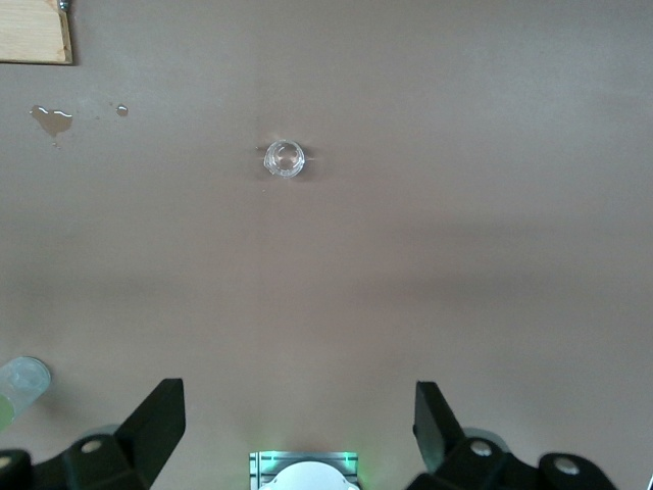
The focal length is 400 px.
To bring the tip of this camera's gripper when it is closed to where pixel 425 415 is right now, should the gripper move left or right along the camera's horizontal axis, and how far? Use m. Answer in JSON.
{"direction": "right", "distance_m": 0.044}

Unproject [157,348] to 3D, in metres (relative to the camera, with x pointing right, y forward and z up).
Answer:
(-0.279, 0.640, -0.166)

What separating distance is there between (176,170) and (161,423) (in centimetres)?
48.9

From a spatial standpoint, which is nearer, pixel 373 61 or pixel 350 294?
pixel 373 61

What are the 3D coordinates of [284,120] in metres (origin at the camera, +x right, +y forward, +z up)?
(-0.062, 0.545, 0.174)

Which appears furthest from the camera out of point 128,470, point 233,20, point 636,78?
point 636,78

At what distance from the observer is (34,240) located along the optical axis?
0.580 m

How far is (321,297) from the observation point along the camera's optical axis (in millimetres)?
624

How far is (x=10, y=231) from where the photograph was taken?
0.575 metres

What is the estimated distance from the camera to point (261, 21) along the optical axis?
0.509 meters

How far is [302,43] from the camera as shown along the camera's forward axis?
518 millimetres

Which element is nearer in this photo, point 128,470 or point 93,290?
point 128,470

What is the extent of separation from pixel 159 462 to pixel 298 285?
1.611 ft

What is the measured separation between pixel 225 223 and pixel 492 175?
1.307 ft

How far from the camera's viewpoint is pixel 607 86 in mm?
548

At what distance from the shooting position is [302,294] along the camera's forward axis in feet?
2.039

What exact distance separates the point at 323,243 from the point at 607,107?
0.449 metres

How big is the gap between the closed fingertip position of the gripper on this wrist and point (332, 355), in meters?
0.506

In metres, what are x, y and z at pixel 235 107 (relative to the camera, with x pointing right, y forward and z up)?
(-0.128, 0.538, 0.190)

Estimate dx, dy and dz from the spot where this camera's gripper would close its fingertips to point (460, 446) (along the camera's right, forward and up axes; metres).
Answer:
(0.047, -0.055, 0.004)

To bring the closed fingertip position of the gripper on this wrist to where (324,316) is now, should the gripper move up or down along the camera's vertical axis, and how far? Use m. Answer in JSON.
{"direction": "down", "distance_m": 0.053}

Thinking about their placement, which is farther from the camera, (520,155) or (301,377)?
(301,377)

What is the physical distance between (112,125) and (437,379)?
639 millimetres

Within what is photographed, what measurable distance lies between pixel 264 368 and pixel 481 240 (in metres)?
0.405

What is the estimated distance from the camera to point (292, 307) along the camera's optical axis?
627 millimetres

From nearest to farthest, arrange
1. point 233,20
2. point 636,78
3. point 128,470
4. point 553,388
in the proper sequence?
point 128,470 → point 233,20 → point 636,78 → point 553,388

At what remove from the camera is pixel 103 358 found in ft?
2.105
